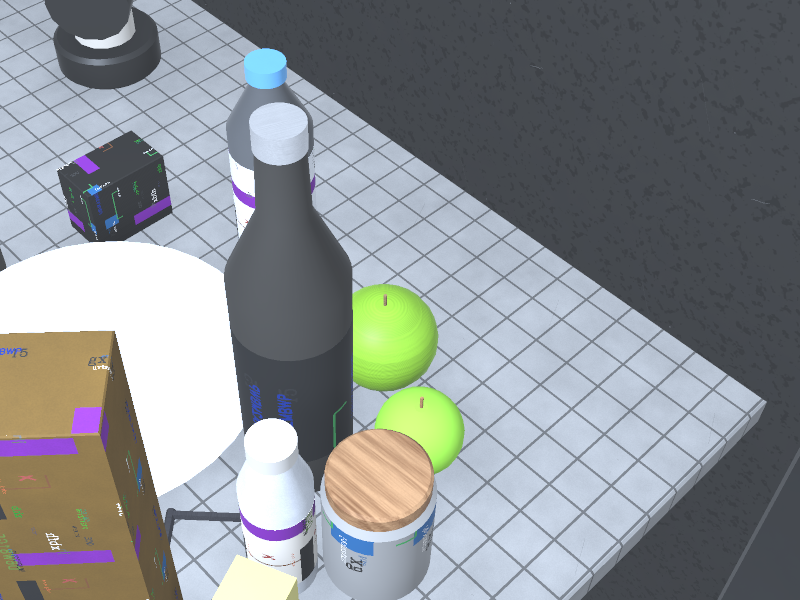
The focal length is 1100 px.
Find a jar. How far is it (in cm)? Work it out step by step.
Pixel: (378, 514)
Endpoints: (321, 514), (434, 514)
Size in pixels = 434 - 321 = 113 px
True size ~ 6.8 cm
Distance from the camera = focal length * true size / size in pixels = 1100 * 6.8 / 113 = 66.2 cm
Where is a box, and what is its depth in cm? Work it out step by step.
Pixel: (116, 189)
Endpoints: (69, 216), (164, 165)
Size in pixels = sqrt((164 - 69)**2 + (216 - 165)**2) = 108 px
True size ~ 9.0 cm
Distance from the camera = focal length * true size / size in pixels = 1100 * 9.0 / 108 = 91.7 cm
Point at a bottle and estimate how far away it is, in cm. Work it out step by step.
Pixel: (291, 298)
Endpoints: (226, 296), (352, 296)
Size in pixels = 352 - 226 = 126 px
True size ~ 7.3 cm
Distance from the camera = focal length * true size / size in pixels = 1100 * 7.3 / 126 = 63.7 cm
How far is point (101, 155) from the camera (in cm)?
89.5
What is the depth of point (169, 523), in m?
0.74
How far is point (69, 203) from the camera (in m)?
0.91
